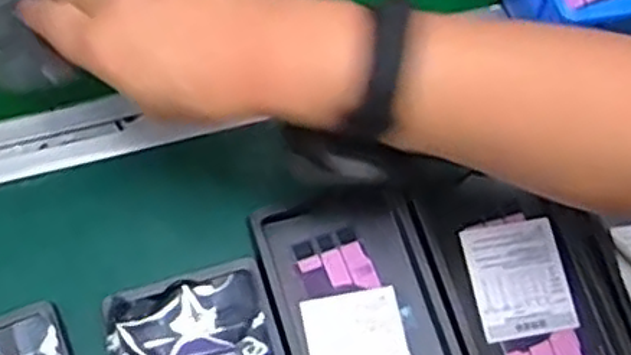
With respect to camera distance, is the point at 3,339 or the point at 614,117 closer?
the point at 614,117

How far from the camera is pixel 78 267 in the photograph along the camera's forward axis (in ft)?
1.594

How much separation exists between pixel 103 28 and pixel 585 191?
0.230m

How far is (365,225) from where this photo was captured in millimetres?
506

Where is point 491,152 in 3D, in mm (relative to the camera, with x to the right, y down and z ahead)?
(80, -11, 389)

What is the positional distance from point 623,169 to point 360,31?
5.03 inches

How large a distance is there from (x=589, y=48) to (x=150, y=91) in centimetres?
19.4

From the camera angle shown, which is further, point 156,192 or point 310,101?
point 156,192

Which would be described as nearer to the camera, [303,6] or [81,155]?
[303,6]

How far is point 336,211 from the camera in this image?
0.511 m

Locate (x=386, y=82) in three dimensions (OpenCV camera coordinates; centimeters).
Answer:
(3.1, -4.1, 37.4)

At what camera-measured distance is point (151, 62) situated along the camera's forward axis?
374mm

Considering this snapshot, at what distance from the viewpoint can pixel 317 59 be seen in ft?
1.217

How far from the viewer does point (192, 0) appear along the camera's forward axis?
383 mm

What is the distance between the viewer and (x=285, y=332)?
46.4 cm

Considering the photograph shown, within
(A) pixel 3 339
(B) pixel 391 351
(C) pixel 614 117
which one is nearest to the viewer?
(C) pixel 614 117

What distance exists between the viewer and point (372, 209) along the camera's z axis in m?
0.512

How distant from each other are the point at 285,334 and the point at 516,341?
13.4 centimetres

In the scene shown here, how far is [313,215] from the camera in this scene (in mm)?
508

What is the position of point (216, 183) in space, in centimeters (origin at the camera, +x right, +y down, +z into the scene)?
(-6.0, 0.4, 50.2)

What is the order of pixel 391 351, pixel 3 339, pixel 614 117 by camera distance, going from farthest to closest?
pixel 391 351, pixel 3 339, pixel 614 117

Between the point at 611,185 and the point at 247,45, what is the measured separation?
171 mm

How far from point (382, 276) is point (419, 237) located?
0.104 feet
